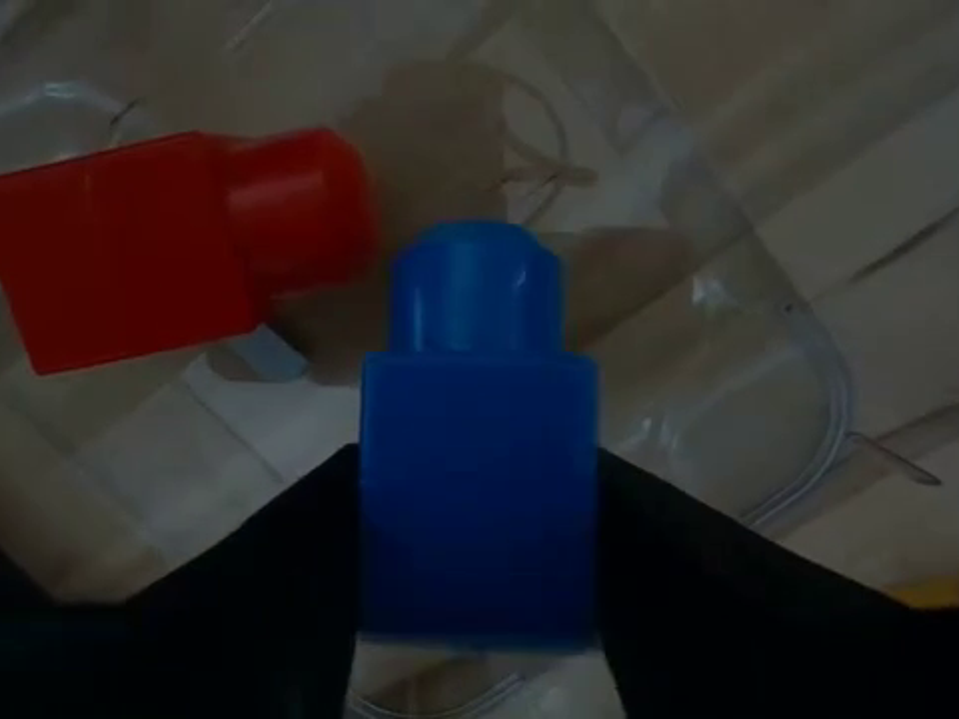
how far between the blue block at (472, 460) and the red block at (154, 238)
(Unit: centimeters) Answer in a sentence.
The distance of the blue block at (472, 460) from the red block at (154, 238) is about 6.0 centimeters.
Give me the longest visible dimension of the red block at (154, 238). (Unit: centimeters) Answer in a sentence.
The overall length of the red block at (154, 238) works out to 6.2 centimeters.
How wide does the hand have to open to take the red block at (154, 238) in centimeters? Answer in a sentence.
The span of the red block at (154, 238) from edge to edge is 3.2 centimeters.
